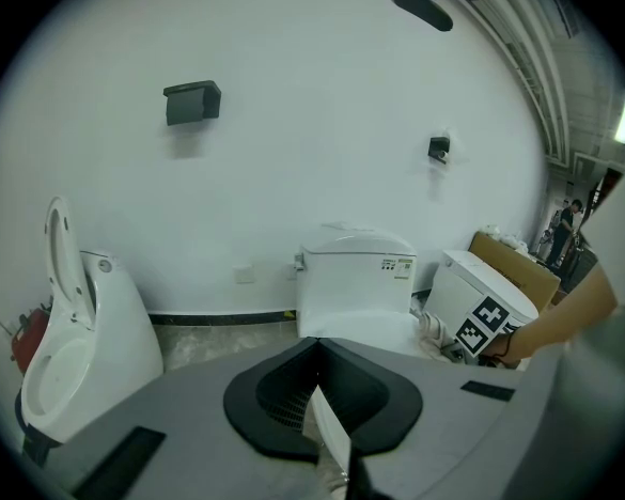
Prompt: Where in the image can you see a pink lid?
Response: Pink lid not visible.

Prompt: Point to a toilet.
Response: [355, 293]

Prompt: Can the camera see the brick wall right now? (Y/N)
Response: N.

